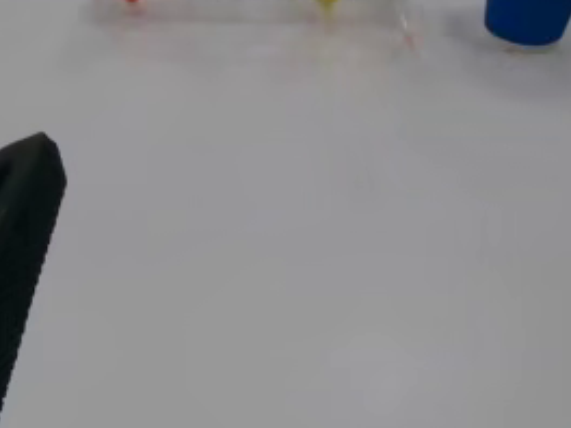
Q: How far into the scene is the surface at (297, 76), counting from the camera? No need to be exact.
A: ~49 centimeters
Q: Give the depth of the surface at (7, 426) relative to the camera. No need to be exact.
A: ~28 centimeters
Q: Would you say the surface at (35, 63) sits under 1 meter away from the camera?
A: yes
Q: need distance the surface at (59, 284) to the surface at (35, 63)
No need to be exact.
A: ~22 centimeters
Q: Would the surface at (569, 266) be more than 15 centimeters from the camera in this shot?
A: yes
